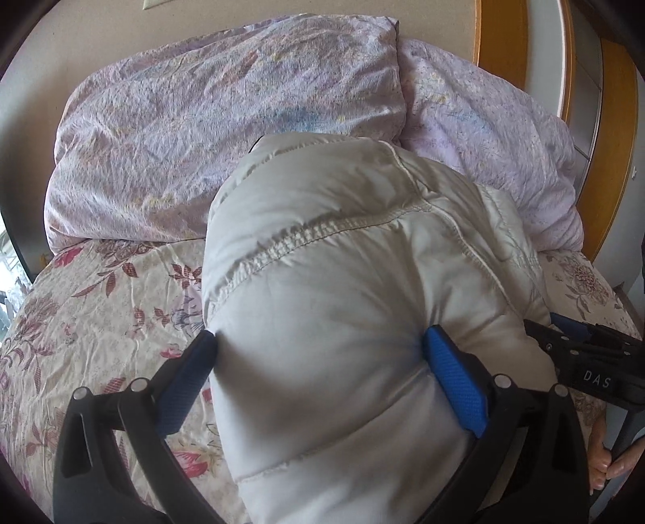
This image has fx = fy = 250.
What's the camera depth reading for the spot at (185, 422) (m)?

0.125 m

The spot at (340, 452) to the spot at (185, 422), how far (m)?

0.122 m

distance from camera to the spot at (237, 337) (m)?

0.101 m

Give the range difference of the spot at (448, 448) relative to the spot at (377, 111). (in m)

-0.202 m

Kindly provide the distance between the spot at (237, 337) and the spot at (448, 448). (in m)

0.099 m

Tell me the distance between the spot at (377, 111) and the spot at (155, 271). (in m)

0.331 m

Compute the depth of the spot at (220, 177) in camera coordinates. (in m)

0.249 m

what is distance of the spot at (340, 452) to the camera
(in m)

0.069 m

